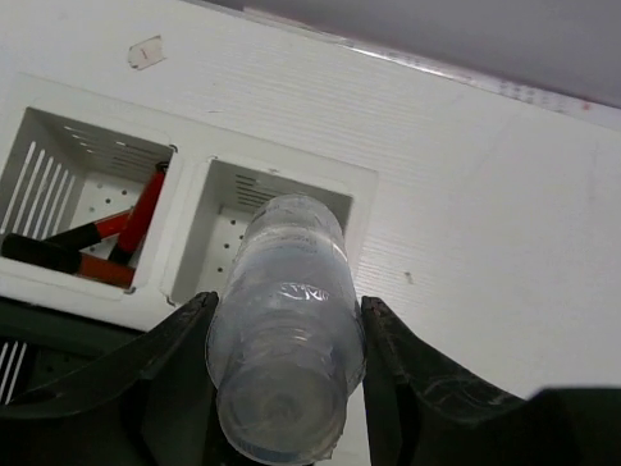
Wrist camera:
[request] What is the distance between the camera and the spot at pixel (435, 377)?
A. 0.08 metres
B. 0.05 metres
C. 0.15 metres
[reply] A.
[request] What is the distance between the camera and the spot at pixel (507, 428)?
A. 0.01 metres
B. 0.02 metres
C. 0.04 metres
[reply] C.
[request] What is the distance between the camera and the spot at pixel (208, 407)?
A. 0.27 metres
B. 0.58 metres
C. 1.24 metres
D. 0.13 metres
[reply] D.
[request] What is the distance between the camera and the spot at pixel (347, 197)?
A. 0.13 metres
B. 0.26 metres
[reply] B.
